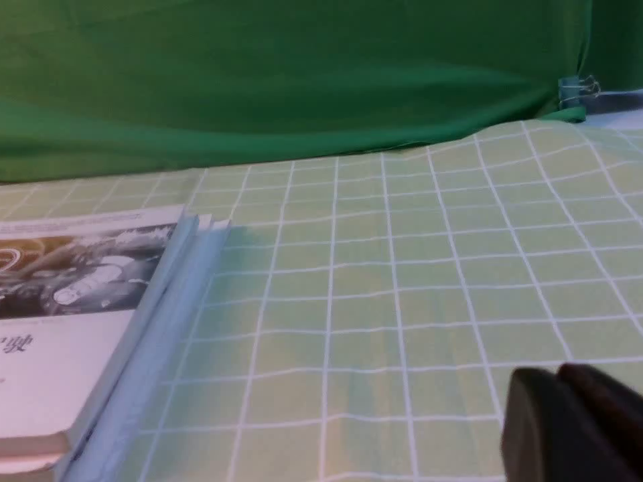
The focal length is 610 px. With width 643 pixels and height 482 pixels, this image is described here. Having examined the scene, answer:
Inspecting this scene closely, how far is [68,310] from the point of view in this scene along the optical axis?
0.38 m

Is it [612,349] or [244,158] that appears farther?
[244,158]

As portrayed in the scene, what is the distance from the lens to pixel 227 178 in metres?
0.58

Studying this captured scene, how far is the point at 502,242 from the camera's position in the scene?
0.43 metres

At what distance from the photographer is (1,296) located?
400 mm

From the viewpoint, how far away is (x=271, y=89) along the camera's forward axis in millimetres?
592

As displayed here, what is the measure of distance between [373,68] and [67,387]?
39.9 cm

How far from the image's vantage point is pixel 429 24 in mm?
556

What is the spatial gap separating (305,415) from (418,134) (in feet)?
1.17

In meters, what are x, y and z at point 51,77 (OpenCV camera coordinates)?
(-0.264, -0.159, 0.603)

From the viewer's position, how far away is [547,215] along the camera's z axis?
1.455 ft

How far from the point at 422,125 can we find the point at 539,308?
11.10 inches

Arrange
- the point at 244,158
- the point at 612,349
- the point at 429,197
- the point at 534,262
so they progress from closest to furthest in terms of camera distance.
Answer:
1. the point at 612,349
2. the point at 534,262
3. the point at 429,197
4. the point at 244,158

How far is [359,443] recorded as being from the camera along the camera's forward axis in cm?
29.3

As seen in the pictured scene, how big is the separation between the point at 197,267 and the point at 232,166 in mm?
192

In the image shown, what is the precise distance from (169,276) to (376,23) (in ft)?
1.01

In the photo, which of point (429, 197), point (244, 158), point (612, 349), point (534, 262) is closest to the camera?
point (612, 349)

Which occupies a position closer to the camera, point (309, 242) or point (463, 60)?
point (309, 242)

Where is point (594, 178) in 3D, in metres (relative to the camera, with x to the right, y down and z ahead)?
(0.212, -0.049, 0.473)

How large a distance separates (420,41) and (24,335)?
0.41 m

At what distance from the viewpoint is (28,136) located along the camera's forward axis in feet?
2.03

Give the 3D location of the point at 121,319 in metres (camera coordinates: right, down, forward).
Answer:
(-0.117, 0.046, 0.358)

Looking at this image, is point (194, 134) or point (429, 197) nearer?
point (429, 197)
